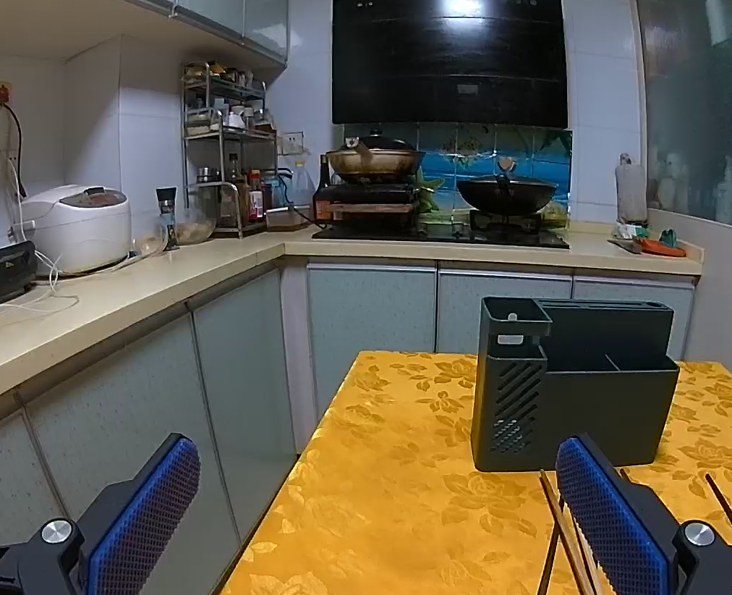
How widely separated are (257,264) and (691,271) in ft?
3.81

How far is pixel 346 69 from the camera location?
4.846ft

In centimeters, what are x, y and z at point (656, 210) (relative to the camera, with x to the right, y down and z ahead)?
(101.6, -31.8, 130.7)

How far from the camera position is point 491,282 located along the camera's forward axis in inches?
44.74

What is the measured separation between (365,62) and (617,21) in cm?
101.9

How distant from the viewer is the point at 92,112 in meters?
1.05

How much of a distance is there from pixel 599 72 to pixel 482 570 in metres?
1.72

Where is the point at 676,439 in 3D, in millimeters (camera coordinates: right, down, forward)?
(376, 167, 423)

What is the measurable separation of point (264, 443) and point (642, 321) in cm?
106.1

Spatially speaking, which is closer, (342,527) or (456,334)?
(342,527)

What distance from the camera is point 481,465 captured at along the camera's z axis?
416mm

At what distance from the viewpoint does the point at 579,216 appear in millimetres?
1545

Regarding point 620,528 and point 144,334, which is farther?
point 144,334

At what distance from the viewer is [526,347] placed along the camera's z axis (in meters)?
0.38

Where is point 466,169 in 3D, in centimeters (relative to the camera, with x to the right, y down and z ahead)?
(37.4, -48.2, 160.1)

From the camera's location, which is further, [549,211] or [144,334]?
[549,211]

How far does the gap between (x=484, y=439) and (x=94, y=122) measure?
1.29 metres

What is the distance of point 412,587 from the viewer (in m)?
0.28

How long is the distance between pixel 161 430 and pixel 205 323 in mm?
248

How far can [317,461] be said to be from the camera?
1.454 ft

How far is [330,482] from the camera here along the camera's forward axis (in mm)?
408

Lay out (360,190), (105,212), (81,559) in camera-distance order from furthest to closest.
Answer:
1. (360,190)
2. (105,212)
3. (81,559)

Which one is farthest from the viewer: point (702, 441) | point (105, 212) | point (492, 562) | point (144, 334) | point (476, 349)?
point (476, 349)
